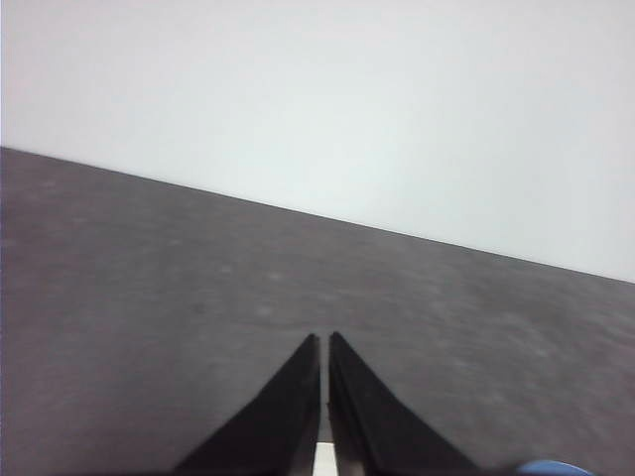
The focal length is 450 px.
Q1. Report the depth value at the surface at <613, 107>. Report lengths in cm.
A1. roughly 80.8 centimeters

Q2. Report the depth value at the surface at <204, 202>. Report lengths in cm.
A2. roughly 71.3 centimeters

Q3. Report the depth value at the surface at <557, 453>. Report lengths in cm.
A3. roughly 51.7 centimeters

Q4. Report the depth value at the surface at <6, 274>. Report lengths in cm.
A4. roughly 46.0 centimeters

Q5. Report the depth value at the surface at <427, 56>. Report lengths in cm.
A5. roughly 70.0 centimeters

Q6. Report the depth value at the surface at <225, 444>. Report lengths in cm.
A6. roughly 7.4 centimeters

